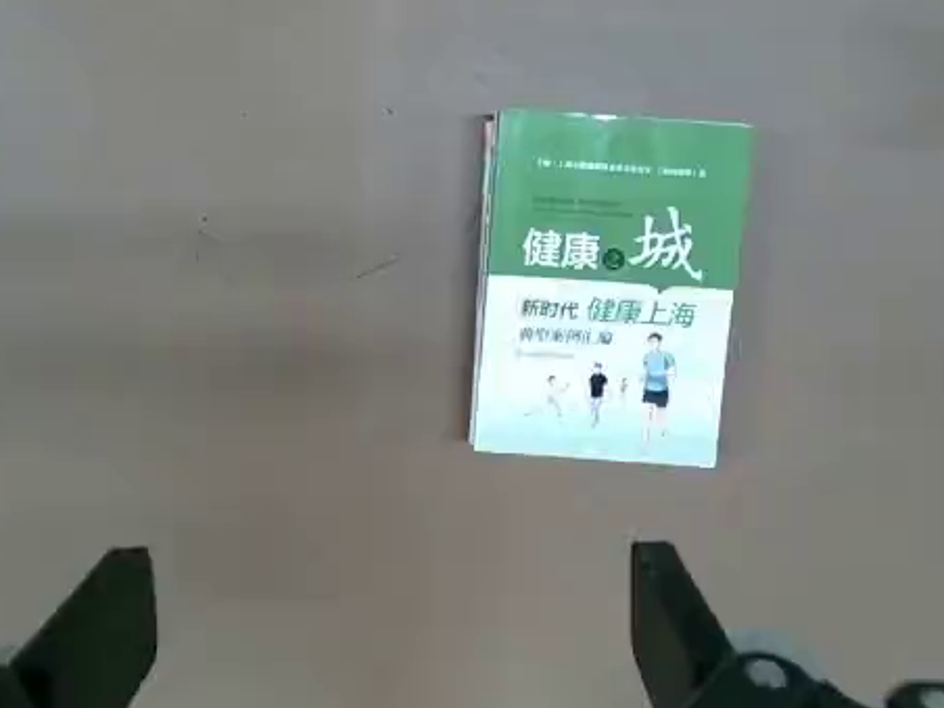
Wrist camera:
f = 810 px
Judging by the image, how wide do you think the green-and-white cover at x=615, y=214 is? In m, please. 0.174 m
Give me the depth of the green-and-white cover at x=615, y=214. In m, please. 0.550 m
